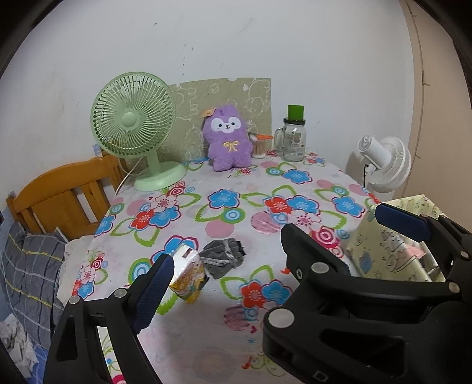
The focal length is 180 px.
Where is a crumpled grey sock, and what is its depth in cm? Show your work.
Location: (224, 257)
Endpoints: (212, 240), (231, 269)
Apparent span = sqrt((231 - 212)**2 + (269 - 240)**2) = 35 px
Real span ~ 4.9 cm
Depth = focal length * real span / apparent span = 180 * 4.9 / 35 = 25.2 cm
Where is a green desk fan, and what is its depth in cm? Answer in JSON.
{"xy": [132, 124], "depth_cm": 32.0}
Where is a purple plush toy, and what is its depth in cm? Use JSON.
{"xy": [228, 138], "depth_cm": 50.2}
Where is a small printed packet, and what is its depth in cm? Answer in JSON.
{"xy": [187, 278], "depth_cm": 18.2}
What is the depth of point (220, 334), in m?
0.176
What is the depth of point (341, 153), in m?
0.754
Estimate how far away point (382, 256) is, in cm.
16.8
